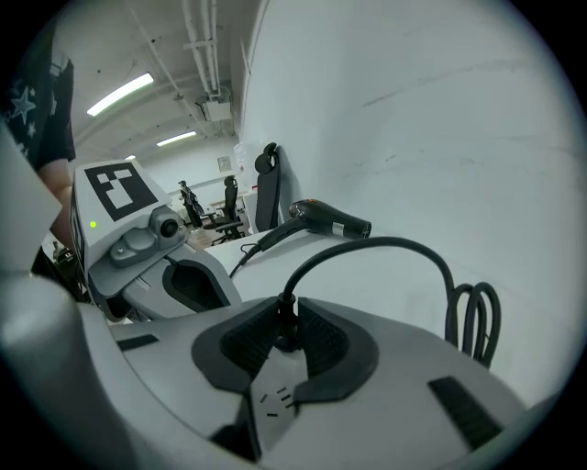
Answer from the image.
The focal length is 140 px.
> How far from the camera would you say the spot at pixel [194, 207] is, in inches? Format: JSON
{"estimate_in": 151.5}
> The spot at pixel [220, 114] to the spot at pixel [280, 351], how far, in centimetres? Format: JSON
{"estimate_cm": 423.5}
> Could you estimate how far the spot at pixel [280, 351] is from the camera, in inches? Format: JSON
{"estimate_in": 4.2}
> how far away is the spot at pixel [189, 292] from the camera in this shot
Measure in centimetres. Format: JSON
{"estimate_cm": 10.9}
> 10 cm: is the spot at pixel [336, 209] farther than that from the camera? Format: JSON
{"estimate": true}
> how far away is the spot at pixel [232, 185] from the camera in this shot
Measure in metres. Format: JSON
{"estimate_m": 2.082}
